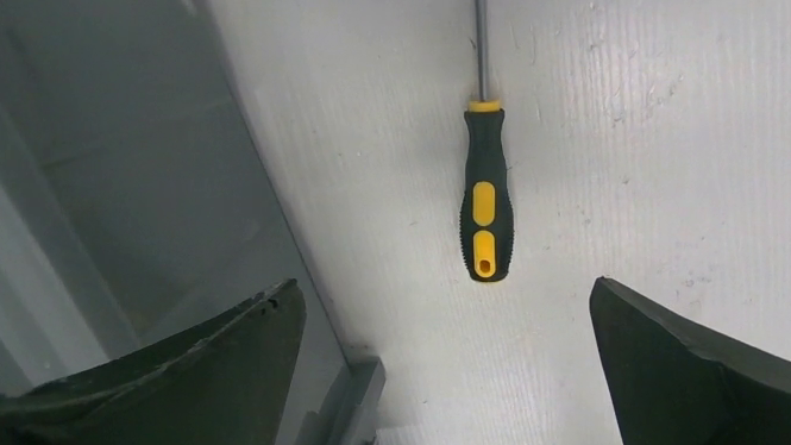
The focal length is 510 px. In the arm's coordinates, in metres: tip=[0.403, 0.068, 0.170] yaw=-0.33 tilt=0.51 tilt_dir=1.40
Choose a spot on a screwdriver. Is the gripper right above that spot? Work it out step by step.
Screwdriver: at (484, 215)
Going straight down, the gripper lands at: (473, 159)
Offset right in the picture ≈ 0.007 m
Offset up in the picture ≈ -0.028 m
Picture right, in the arm's axes = (cos(yaw), sin(yaw)) = (cos(-0.33), sin(-0.33)) = (0.946, -0.324)
Picture up, in the arm's axes = (-sin(yaw), cos(yaw)) = (0.324, 0.946)
Move = offset right * picture right + offset up * picture up = 0.007 * (0.946, -0.324) + (-0.028) * (0.324, 0.946) = (-0.002, -0.029) m
Target = tip + move = (0.403, 0.068) + (-0.002, -0.029) = (0.401, 0.039) m
Distance to move = sqrt((-0.002)^2 + (-0.029)^2) = 0.029 m
Lined up (within 0.02 m)? 0.029 >= 0.02, so no
